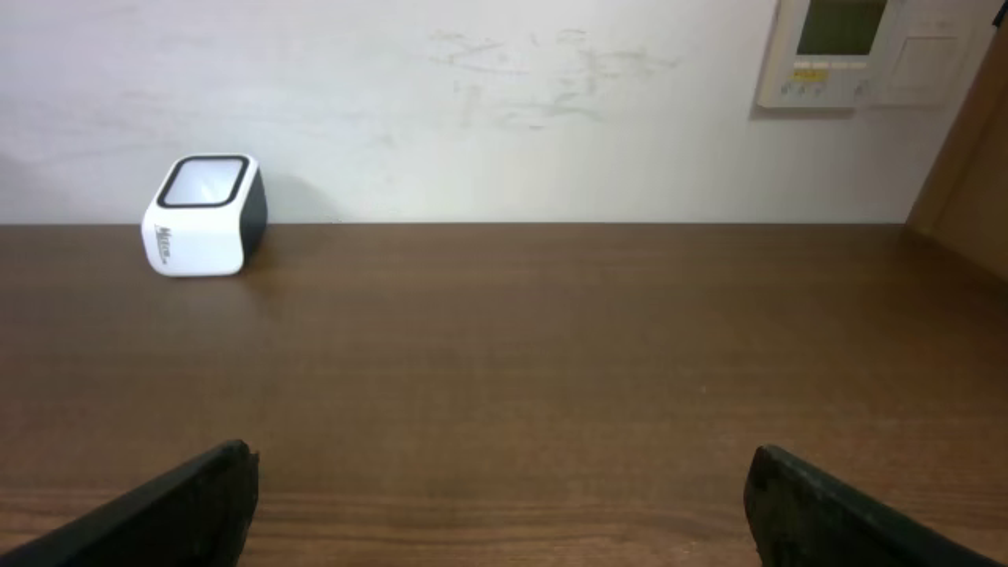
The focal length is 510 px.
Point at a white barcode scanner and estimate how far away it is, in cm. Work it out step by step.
Location: (205, 219)
Edge pixels: (145, 215), (266, 215)
Span in the image = 266 - 145 = 121 px
True span ≈ 11.6 cm
Distance from the camera = focal length × true span / span in the image = 510 × 11.6 / 121 = 48.9 cm
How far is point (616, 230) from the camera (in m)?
0.63
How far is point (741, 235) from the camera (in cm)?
63.0
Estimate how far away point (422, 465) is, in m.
0.31
